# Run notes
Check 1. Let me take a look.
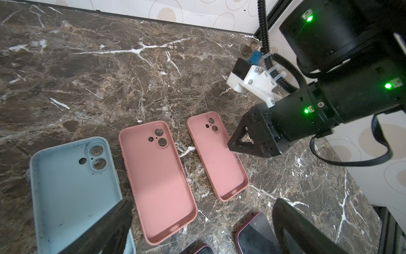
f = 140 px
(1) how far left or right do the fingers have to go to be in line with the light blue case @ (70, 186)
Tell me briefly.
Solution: Just about 15.2cm to the left.
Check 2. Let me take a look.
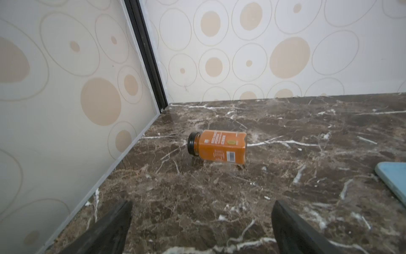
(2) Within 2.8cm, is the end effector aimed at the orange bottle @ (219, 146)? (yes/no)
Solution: No.
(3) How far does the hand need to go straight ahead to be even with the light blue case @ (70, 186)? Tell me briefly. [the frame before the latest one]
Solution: The light blue case @ (70, 186): 6.0cm.
